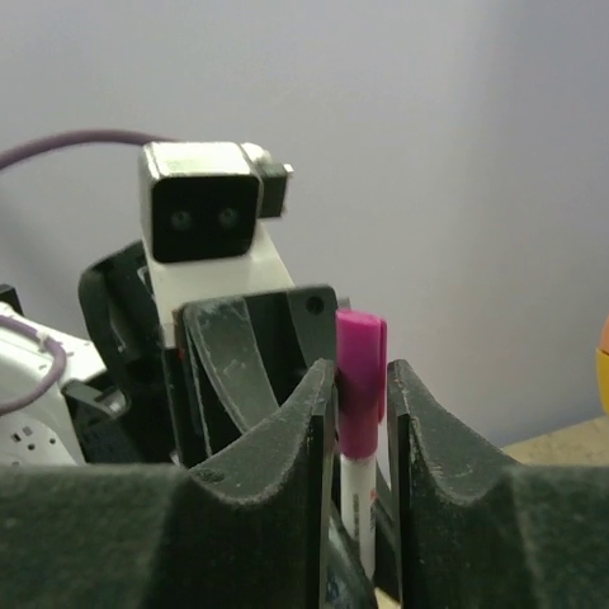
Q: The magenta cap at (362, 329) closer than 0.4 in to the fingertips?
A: nope
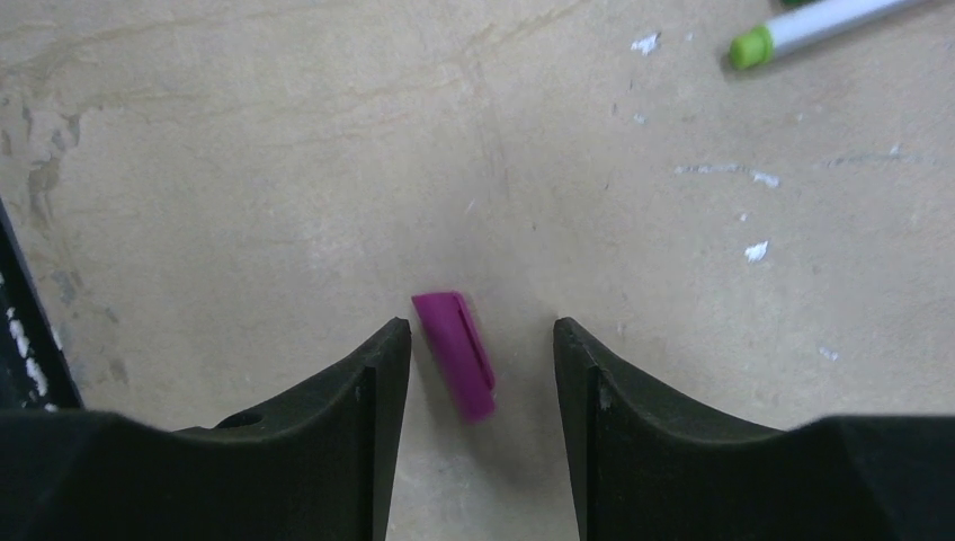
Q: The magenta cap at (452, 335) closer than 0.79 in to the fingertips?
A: yep
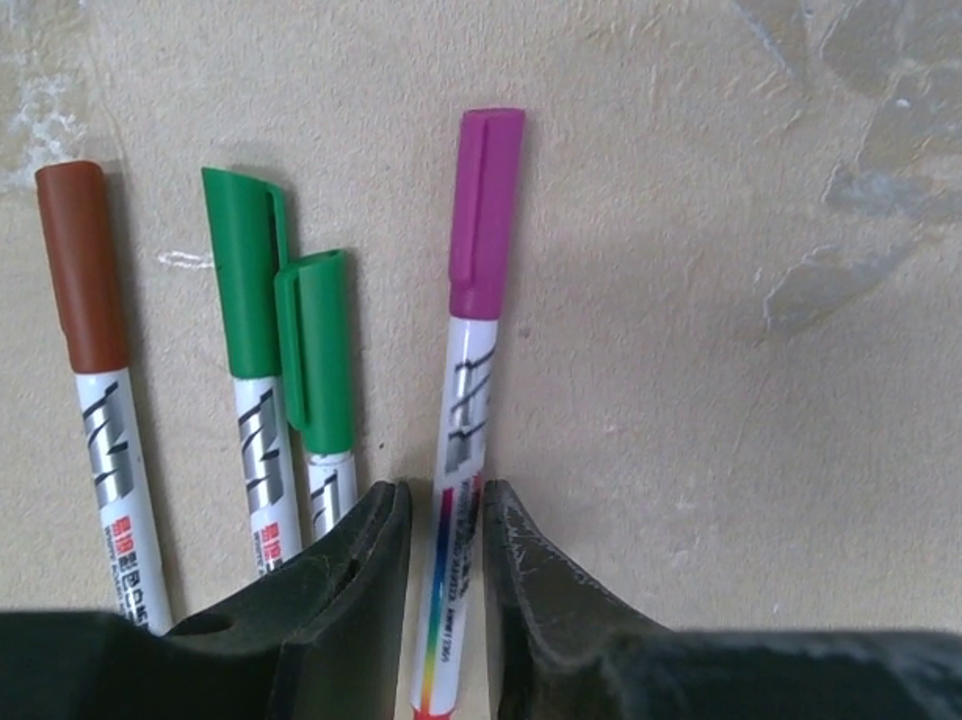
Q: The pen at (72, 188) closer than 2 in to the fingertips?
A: nope
